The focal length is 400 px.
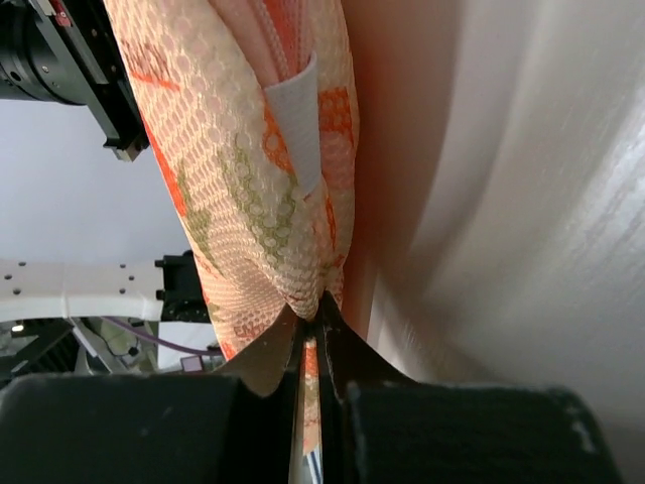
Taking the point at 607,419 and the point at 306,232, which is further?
the point at 306,232

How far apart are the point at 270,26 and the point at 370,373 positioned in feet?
0.241

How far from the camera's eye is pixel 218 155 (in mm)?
89

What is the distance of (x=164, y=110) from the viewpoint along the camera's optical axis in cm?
9.3

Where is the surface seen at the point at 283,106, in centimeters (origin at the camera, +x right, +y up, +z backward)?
(-0.9, 3.2, -9.0)

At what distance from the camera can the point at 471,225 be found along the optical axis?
0.079 m

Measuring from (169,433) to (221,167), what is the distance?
0.069 meters

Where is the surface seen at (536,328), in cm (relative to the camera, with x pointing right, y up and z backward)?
(3.6, -1.4, -6.6)

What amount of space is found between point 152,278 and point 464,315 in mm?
472

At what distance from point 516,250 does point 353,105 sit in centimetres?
6.6

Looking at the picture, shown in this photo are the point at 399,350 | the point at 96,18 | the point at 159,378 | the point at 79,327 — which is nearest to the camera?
the point at 159,378

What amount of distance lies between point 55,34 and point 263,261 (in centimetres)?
17.3

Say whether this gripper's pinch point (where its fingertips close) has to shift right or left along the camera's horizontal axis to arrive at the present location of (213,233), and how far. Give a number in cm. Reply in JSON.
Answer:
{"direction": "left", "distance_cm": 2.7}

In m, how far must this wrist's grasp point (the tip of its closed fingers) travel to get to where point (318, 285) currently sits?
0.029

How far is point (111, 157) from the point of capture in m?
0.698

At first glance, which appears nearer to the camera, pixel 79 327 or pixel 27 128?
pixel 27 128

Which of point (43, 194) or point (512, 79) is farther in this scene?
point (43, 194)

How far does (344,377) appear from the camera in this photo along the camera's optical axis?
0.073 metres

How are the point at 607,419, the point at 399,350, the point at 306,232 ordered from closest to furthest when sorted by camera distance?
the point at 607,419 → the point at 306,232 → the point at 399,350

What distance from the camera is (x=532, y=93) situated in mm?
58

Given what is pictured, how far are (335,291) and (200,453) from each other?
0.115 meters

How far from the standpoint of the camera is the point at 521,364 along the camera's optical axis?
0.235 ft

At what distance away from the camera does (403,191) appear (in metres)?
0.108

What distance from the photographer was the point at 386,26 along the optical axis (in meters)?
0.101

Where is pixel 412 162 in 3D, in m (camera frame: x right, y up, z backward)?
(0.023, 0.021, -0.100)

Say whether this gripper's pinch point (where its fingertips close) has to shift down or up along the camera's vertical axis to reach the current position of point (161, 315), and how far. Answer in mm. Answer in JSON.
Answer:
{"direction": "down", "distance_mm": 69}

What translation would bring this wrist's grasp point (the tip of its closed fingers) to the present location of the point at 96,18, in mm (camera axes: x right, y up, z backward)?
(-104, 128, -37)
